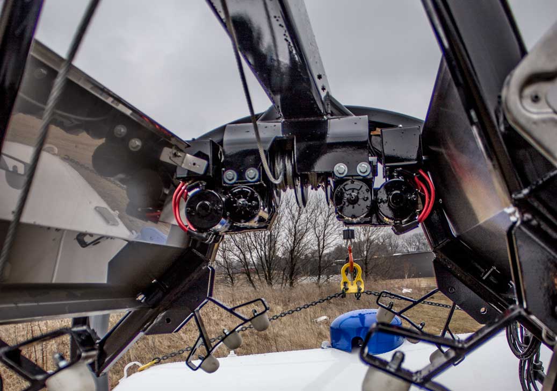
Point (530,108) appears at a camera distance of one hundred two centimetres.
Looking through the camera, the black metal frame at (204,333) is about one hundred ninety-nine centimetres away.
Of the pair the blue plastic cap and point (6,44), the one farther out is the blue plastic cap.
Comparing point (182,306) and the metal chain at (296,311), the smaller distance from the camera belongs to point (182,306).
